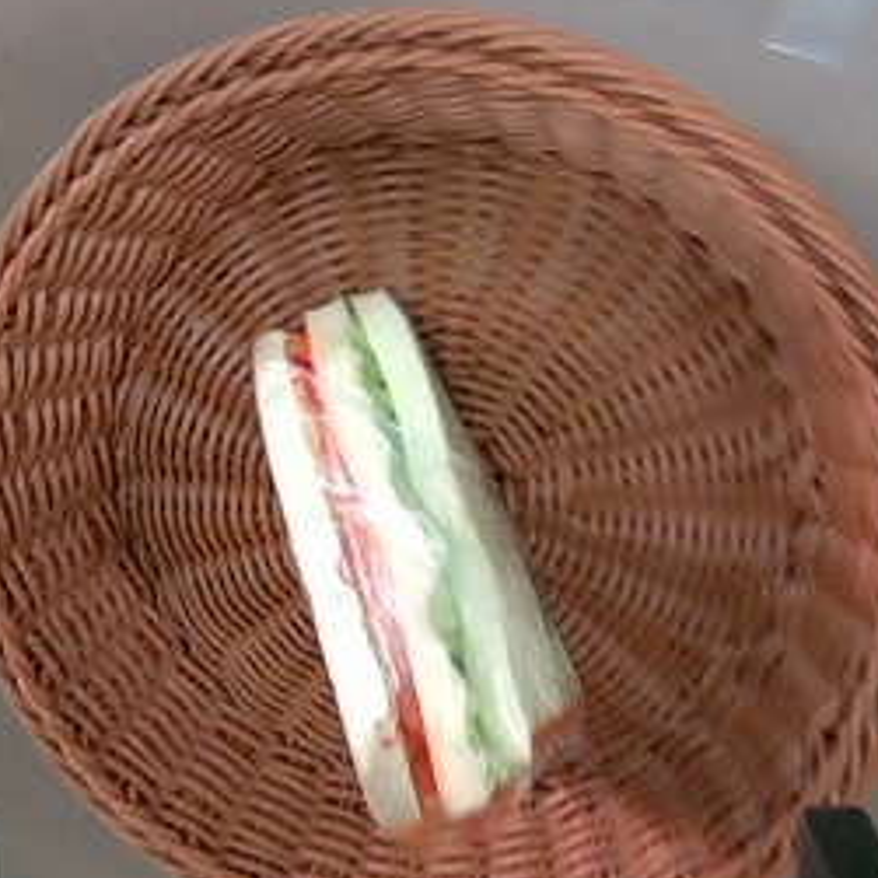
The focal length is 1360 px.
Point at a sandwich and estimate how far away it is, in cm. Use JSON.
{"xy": [445, 655], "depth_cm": 34.0}
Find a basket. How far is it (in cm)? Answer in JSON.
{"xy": [669, 348], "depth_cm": 40.7}
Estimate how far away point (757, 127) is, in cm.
40.0
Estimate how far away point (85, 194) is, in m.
0.380
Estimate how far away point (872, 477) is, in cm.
37.1
